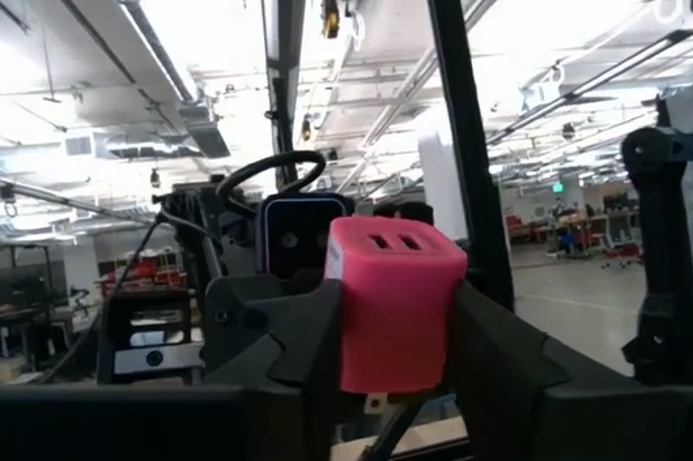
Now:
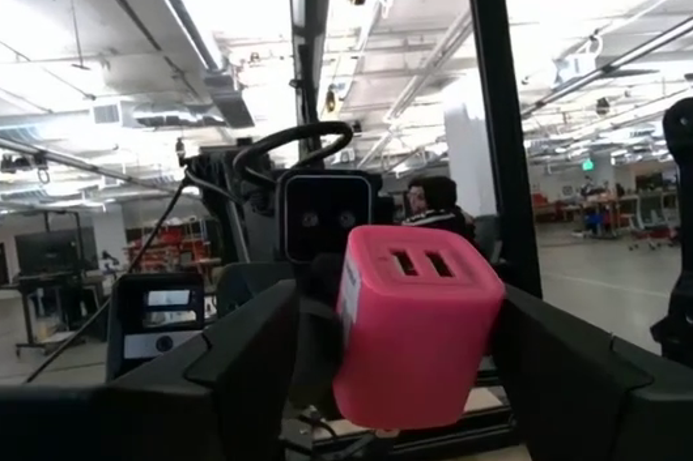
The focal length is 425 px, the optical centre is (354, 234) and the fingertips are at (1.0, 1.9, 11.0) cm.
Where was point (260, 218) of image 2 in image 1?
[239, 249]
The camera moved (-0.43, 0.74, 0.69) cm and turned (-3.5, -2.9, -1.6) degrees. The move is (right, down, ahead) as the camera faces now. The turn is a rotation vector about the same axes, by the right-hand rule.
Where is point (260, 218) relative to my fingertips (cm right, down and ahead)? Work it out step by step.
In image 1: (239, 249)
Lens distortion: small
Without the rotation = (239, 249) rotated by (3.5, 2.9, 1.6) degrees = (262, 220)
Shift in x = 262 - 260 = 2 px, too small to triangulate
Depth by eye ≈ 26.8 cm
Right of the camera = (x - centre x) * depth / focal length = (260 - 354) * 26.8 / 425 = -5.9 cm
Down from the camera = (y - centre y) * depth / focal length = (218 - 234) * 26.8 / 425 = -1.0 cm
From the fingertips = (right, down, depth) - fingertips = (-5.9, -1.0, 26.8) - (1.0, 1.9, 11.0) = (-6.9, -2.9, 15.8) cm
Between the fingers? no
